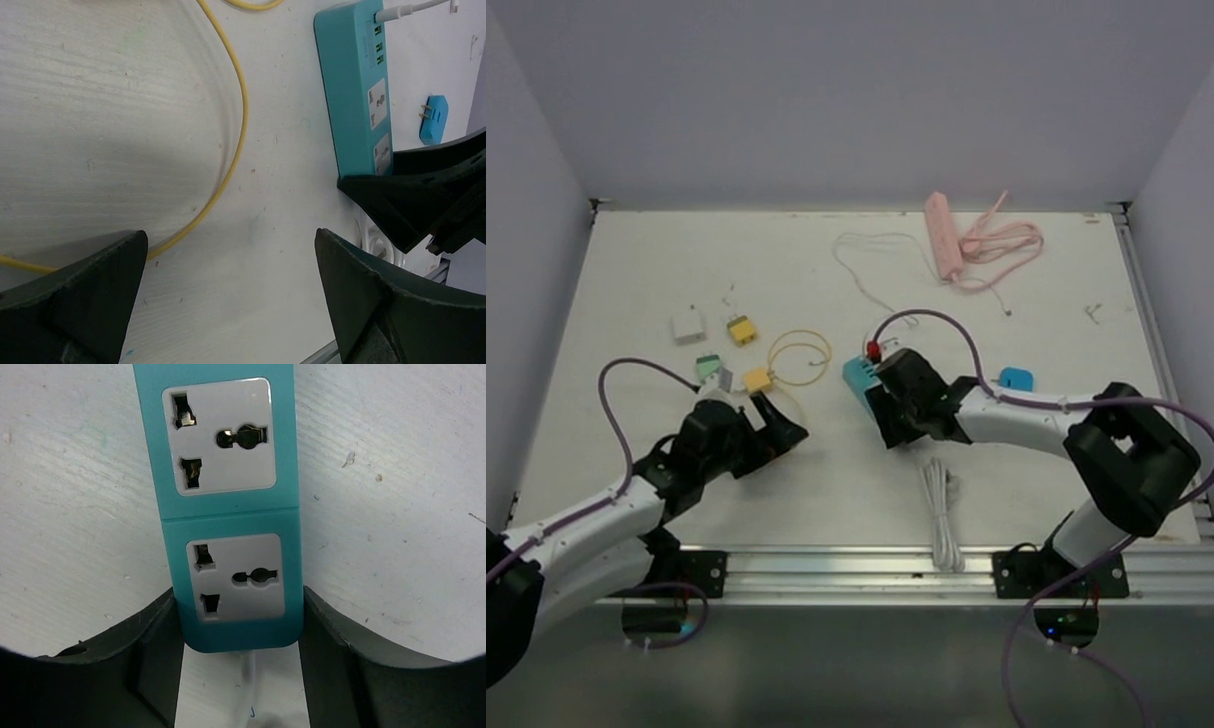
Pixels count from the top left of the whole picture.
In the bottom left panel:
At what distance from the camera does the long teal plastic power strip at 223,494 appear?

Approx. 0.108 m

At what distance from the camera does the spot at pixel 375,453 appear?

Approx. 0.131 m

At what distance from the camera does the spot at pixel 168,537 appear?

Approx. 0.112 m

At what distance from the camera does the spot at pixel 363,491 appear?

Approx. 0.136 m

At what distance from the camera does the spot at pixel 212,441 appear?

Approx. 0.103 m

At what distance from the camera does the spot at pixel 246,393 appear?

Approx. 0.098 m

